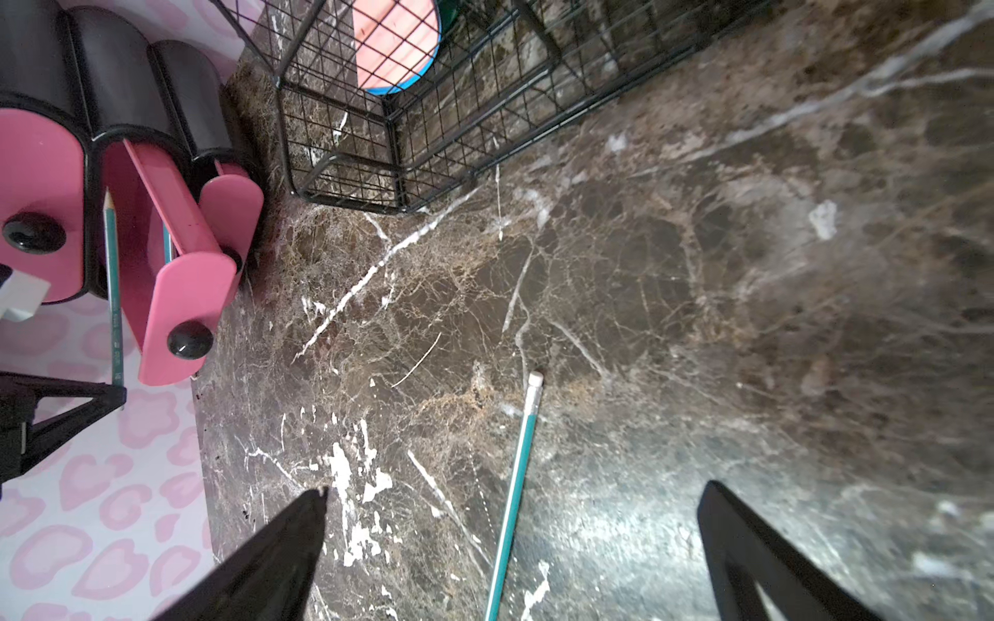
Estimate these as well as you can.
How far does the arm still need to advance before the fingertips are even with the teal pencil at (516, 473)?
6.9 centimeters
